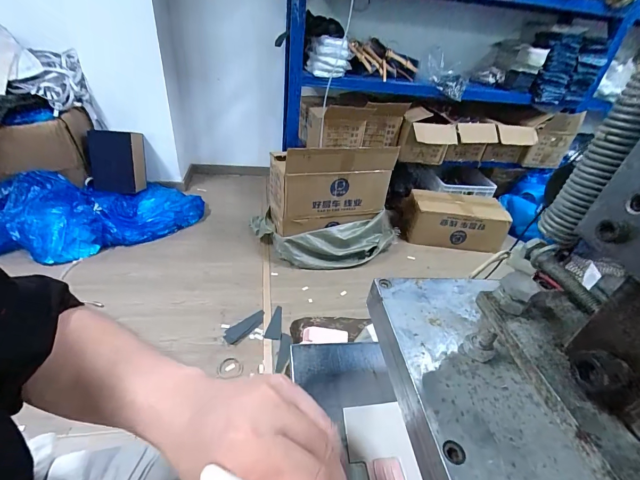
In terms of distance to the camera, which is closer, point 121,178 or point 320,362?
point 320,362

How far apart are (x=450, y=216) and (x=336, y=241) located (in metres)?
0.653

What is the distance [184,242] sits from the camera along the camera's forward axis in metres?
1.751

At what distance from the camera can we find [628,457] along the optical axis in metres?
0.138

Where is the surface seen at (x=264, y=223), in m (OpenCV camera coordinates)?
(-0.306, -0.090, 1.783)

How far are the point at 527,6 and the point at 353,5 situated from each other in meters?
0.672

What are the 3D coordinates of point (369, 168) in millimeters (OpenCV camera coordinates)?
(233, -337, 1522)

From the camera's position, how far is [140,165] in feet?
6.825

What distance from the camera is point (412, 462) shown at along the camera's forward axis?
0.821ft

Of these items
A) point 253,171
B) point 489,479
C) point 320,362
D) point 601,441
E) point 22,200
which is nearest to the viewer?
point 601,441

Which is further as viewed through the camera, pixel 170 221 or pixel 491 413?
pixel 170 221

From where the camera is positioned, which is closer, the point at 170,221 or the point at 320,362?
the point at 320,362

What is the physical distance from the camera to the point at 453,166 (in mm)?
2029

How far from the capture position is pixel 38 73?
65.02 inches

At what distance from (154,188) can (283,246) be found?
3.183 ft

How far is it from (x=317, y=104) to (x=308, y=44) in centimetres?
37.1

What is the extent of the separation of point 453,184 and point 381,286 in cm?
207.7

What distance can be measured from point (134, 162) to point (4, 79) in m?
0.694

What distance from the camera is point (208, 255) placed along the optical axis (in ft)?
5.612

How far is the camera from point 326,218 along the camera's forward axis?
1.670 meters

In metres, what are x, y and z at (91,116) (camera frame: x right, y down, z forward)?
(-1.277, -0.693, 1.799)

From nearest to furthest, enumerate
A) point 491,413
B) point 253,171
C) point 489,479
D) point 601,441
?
point 601,441, point 489,479, point 491,413, point 253,171

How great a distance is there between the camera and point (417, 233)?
1871mm
